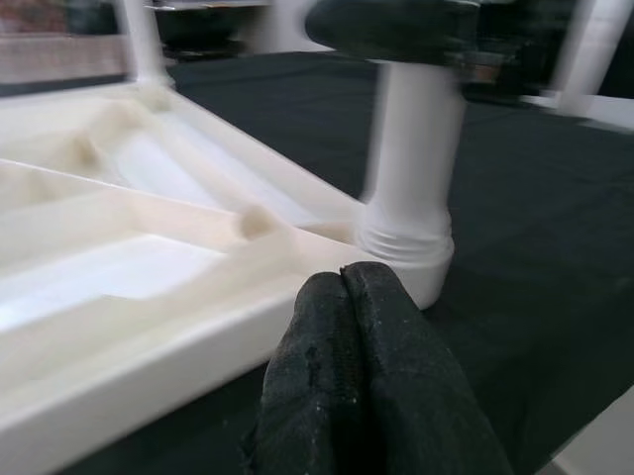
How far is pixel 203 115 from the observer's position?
1.221 ft

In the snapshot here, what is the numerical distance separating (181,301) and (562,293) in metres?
0.195

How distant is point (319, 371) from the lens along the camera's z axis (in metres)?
0.061

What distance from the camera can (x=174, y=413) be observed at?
0.145 meters

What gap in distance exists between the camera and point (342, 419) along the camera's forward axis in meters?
0.057

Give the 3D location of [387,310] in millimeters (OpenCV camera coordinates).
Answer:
(12, 13, 72)

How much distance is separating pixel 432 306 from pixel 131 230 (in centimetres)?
17.5

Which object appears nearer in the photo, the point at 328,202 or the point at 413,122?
the point at 413,122

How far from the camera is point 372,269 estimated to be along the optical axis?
3.47 inches

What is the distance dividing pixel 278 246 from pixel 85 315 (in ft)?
0.260

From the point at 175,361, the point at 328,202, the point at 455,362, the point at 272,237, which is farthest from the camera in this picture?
the point at 328,202

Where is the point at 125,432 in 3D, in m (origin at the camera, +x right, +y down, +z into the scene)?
(-0.065, 0.066, 0.136)

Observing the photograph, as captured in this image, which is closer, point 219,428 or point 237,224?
point 219,428

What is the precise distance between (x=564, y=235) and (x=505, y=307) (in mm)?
103

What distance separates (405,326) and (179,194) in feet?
0.779

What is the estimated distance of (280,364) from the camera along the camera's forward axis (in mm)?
66

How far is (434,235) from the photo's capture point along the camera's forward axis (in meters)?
0.180

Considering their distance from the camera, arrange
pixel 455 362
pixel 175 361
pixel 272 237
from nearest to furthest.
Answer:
1. pixel 455 362
2. pixel 175 361
3. pixel 272 237

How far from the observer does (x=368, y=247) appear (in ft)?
0.608

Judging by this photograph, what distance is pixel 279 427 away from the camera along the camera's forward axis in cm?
5.7

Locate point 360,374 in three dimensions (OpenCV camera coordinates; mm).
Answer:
(7, 22, 63)
